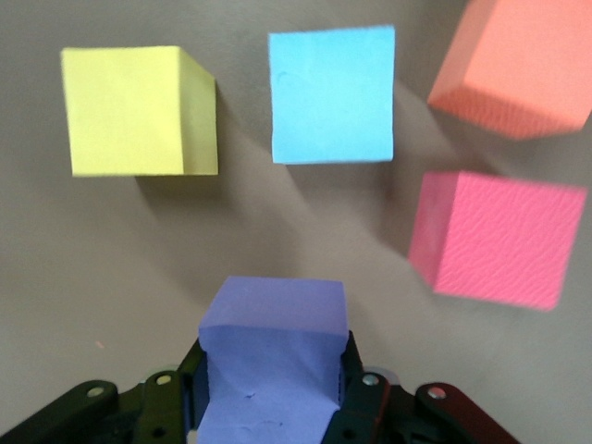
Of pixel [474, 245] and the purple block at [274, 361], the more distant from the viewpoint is pixel [474, 245].
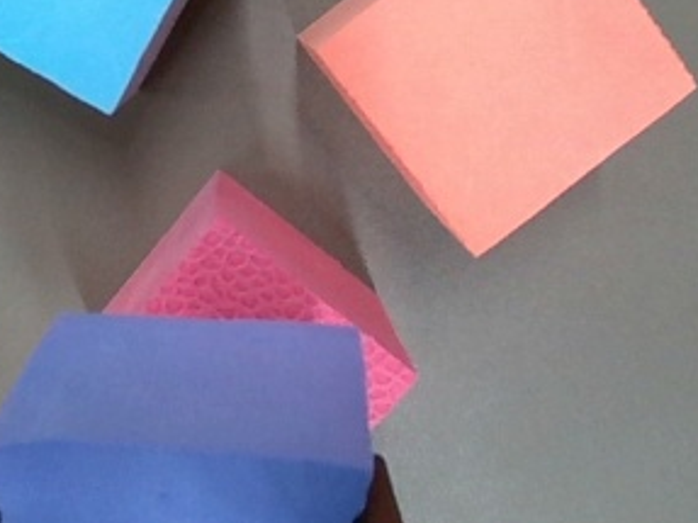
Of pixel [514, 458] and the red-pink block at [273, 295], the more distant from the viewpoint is pixel [514, 458].
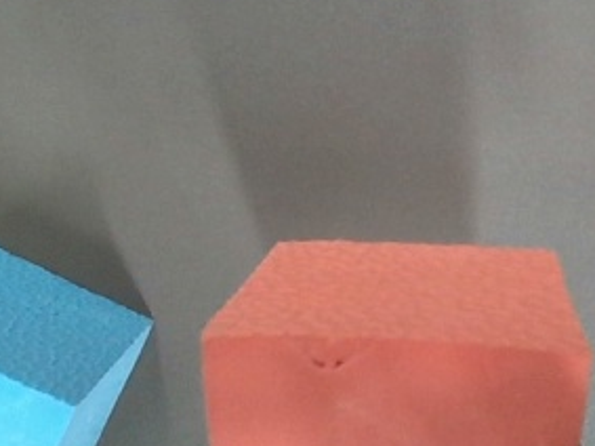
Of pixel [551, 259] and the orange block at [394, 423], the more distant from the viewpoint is pixel [551, 259].
